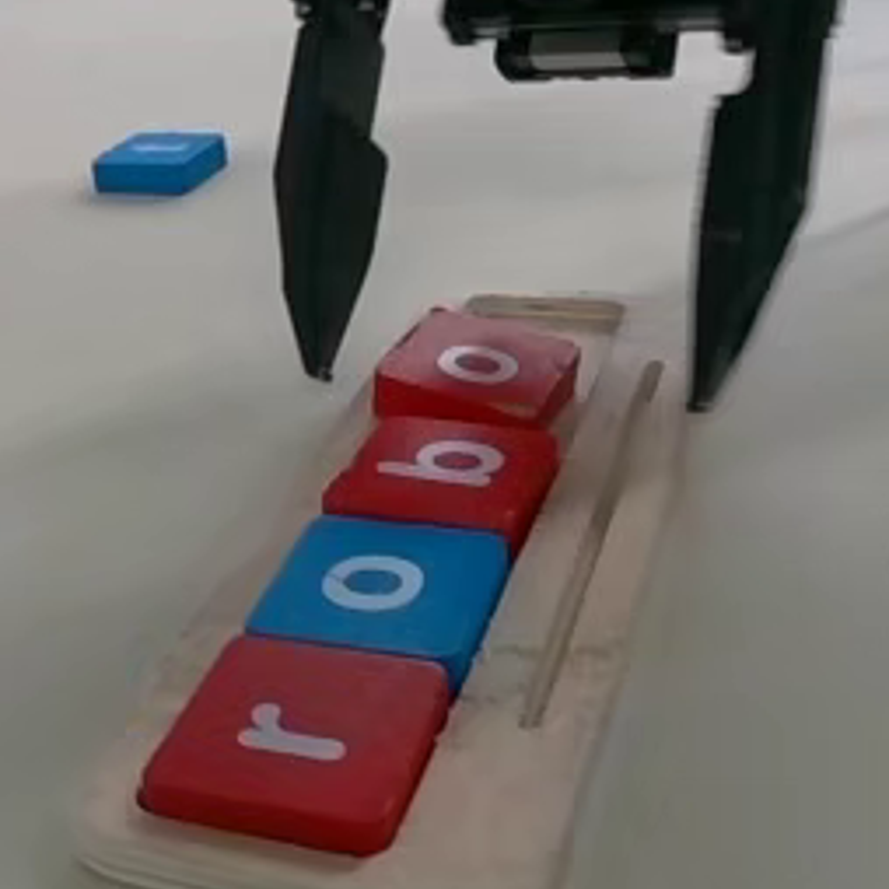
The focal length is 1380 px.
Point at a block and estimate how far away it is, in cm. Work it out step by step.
Position in the image: (299, 740)
Opposite edges: (179, 716), (426, 766)
Size in the image = √((426 − 179)² + (766 − 716)²) = 252 px
Physical size ≈ 3.2 cm
Depth = focal length × physical size / size in the image = 1380 × 3.2 / 252 = 17.5 cm
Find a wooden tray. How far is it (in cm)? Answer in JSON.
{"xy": [463, 887], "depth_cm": 15.1}
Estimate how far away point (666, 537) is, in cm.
22.1
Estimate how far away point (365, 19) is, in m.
0.247
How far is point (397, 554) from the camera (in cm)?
19.8
